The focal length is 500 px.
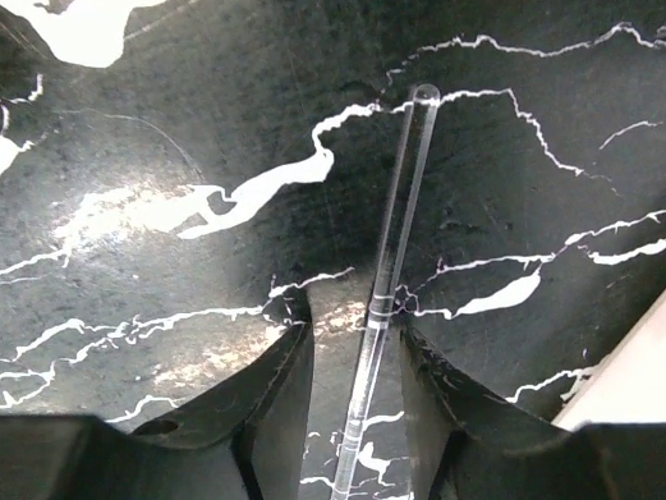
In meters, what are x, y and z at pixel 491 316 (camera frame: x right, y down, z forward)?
(0.050, 0.021, 0.153)

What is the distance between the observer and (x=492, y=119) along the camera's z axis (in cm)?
12.6

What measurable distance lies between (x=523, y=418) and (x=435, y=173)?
72 mm

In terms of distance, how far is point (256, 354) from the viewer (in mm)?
153

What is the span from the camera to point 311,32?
115 mm

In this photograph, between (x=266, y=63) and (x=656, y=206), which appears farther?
(x=656, y=206)

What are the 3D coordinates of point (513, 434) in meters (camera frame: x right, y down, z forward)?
(0.026, 0.026, 0.069)

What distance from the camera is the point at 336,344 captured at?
15.3 centimetres

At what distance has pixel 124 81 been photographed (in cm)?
11.8

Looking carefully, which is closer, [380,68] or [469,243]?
[380,68]

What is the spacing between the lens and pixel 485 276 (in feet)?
0.479

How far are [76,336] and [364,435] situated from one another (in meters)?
0.097

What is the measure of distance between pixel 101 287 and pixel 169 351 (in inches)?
1.06

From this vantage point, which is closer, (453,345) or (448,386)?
(448,386)

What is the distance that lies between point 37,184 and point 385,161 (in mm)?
87

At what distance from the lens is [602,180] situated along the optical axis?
0.135m

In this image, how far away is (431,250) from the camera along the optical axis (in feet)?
0.463

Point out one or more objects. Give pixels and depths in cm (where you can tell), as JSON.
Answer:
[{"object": "thin clear rod", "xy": [391, 261]}, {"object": "black marbled mat", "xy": [143, 114], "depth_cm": 12.1}]
